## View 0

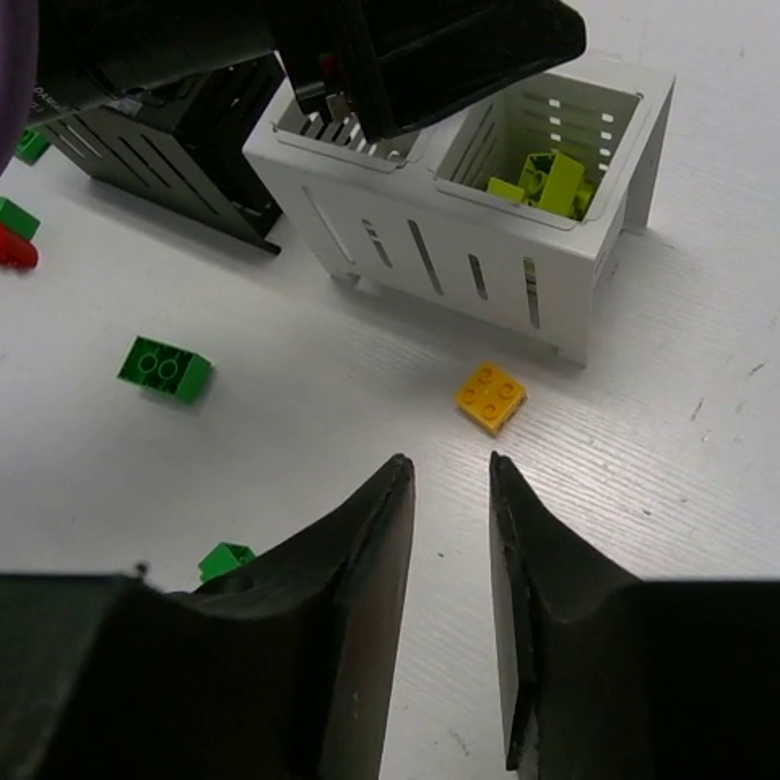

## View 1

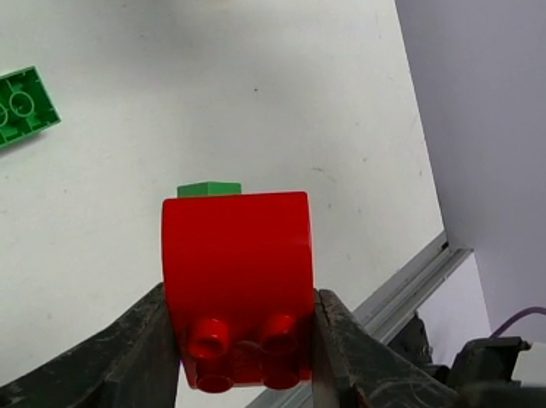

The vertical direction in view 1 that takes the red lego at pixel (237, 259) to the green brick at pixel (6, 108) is up.
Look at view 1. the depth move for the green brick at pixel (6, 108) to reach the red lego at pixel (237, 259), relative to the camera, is closer
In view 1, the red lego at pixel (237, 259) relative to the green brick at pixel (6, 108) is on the right.
